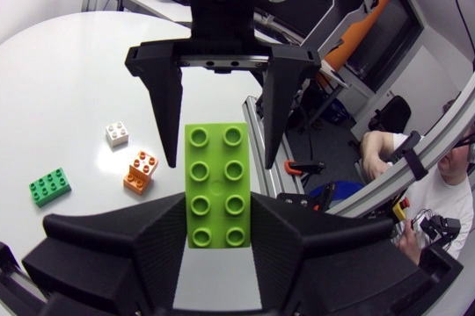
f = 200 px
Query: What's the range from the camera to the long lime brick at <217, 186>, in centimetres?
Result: 9.5 centimetres
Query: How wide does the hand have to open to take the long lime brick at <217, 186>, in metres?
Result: 0.031 metres
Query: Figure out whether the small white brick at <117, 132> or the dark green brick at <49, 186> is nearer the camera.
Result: The dark green brick
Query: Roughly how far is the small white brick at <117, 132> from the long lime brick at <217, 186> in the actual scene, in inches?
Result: 10.4 inches
